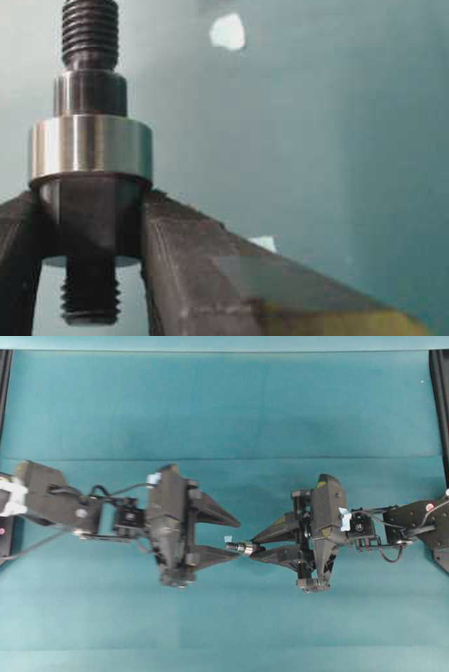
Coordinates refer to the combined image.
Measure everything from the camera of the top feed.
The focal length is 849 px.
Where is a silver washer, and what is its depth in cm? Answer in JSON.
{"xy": [89, 147], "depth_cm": 15.4}
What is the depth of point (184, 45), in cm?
28.4
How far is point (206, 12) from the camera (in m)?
0.291
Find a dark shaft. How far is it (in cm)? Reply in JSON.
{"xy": [89, 74], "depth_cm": 15.9}
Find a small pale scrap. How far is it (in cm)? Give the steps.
Location: (227, 31)
Endpoints: (209, 32), (244, 32)
Size in pixels = 244 − 209 = 35 px
True size ≈ 1.2 cm
Distance = focal length × true size / size in pixels = 849 × 1.2 / 35 = 29.1 cm
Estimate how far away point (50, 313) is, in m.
0.238
